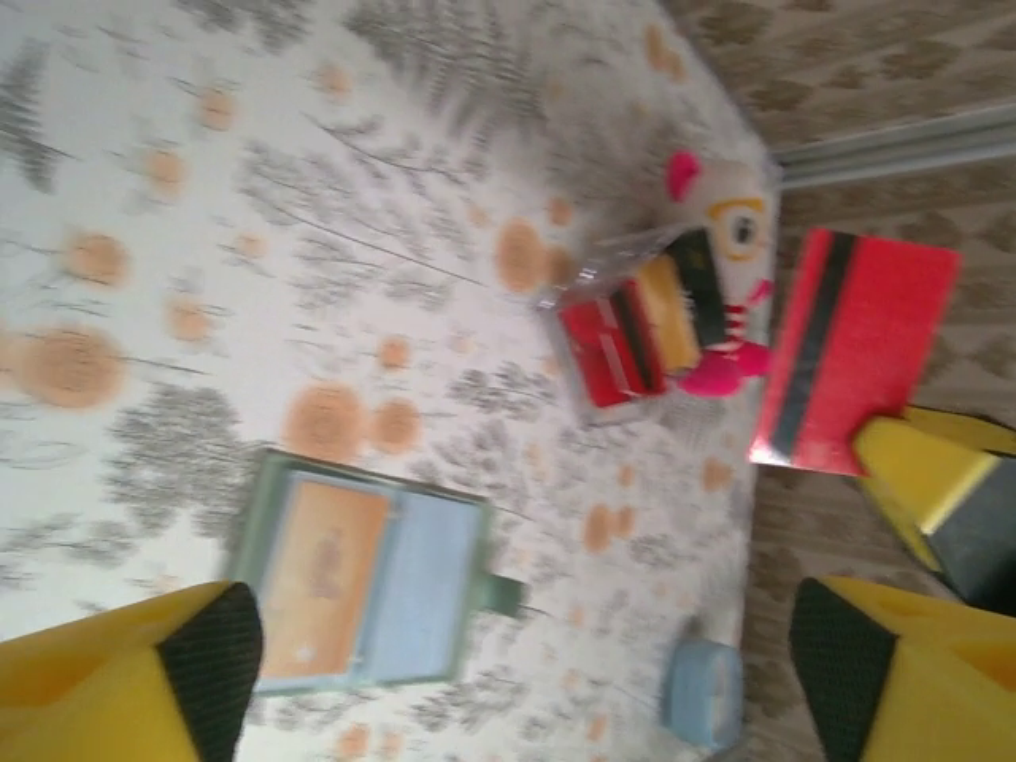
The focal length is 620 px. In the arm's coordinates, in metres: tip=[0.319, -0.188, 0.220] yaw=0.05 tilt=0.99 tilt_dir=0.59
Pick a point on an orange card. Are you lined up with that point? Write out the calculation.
Orange card: at (326, 551)
Where the gripper would land if lowered straight down: (75, 483)
Gap right in the image ≈ 0.099 m
Gap up in the image ≈ -0.045 m
Image right, in the arm's axes = (cos(yaw), sin(yaw)) = (cos(0.05), sin(0.05)) = (0.999, 0.050)
Image up, in the arm's axes = (-sin(yaw), cos(yaw)) = (-0.050, 0.999)
Move = gap right × image right + gap up × image up = 0.099 × (0.999, 0.050) + (-0.045) × (-0.050, 0.999) = (0.101, -0.040) m
Goal = tip + move = (0.319, -0.188) + (0.101, -0.040) = (0.420, -0.228) m
Length of the move = √(0.101² + (-0.040)²) = 0.109 m
Lined up (within 0.02 m)? 0.109 ≥ 0.02, so no
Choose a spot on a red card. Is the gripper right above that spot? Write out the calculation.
Red card: at (869, 297)
Where the gripper would land if lowered straight down: (75, 483)
Gap right in the image ≈ 0.168 m
Gap up in the image ≈ 0.061 m
Image right, in the arm's axes = (cos(yaw), sin(yaw)) = (cos(0.05), sin(0.05)) = (0.999, 0.050)
Image up, in the arm's axes = (-sin(yaw), cos(yaw)) = (-0.050, 0.999)
Move = gap right × image right + gap up × image up = 0.168 × (0.999, 0.050) + 0.061 × (-0.050, 0.999) = (0.165, 0.069) m
Goal = tip + move = (0.319, -0.188) + (0.165, 0.069) = (0.484, -0.119) m
Length of the move = √(0.165² + 0.069²) = 0.179 m
Lined up (within 0.02 m)? 0.179 ≥ 0.02, so no
